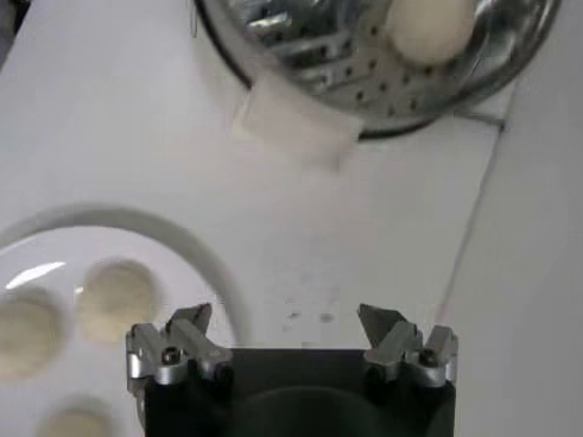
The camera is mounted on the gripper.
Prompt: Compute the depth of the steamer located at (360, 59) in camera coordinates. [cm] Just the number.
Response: 34.8

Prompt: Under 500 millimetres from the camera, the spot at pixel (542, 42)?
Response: yes

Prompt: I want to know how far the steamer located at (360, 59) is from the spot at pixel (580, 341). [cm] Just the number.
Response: 31.8

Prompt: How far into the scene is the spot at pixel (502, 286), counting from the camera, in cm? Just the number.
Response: 46.1

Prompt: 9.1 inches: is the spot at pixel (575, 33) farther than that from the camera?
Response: yes

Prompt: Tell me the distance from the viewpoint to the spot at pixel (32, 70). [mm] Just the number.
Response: 408

